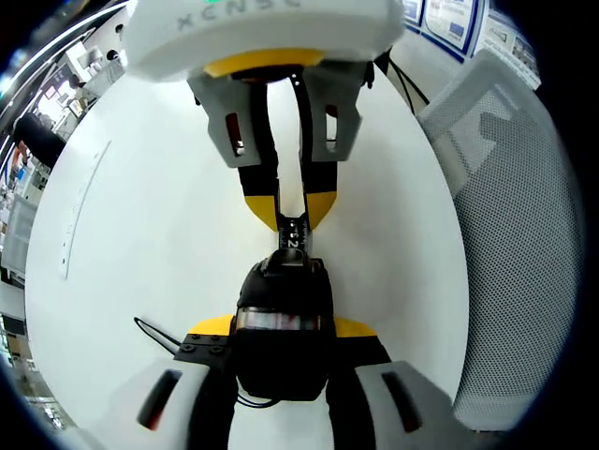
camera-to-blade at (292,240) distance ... 15.4cm
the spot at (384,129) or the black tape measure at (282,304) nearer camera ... the black tape measure at (282,304)
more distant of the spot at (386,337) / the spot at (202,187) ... the spot at (202,187)
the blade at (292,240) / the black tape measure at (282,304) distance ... 8.2cm
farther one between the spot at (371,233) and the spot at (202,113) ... the spot at (202,113)
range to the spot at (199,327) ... 8.4cm
